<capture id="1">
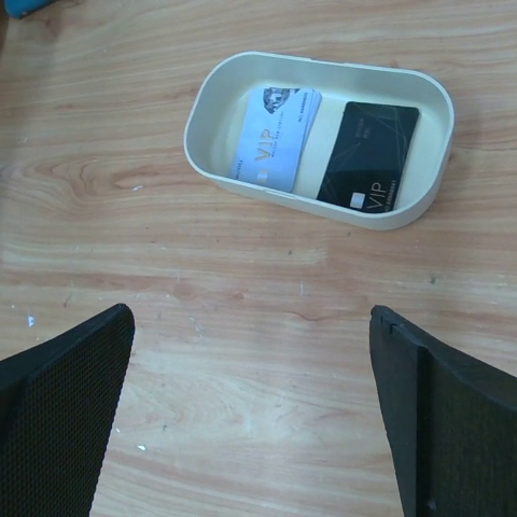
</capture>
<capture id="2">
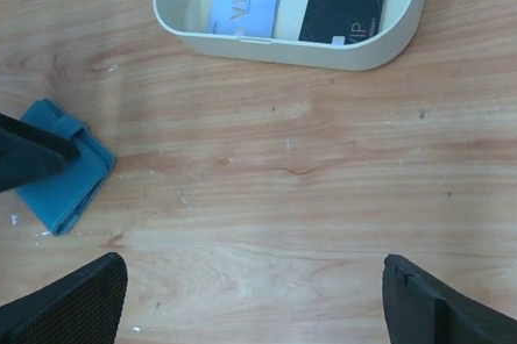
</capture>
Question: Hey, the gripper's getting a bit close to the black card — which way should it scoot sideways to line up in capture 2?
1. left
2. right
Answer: 2. right

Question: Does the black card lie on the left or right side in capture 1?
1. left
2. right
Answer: 2. right

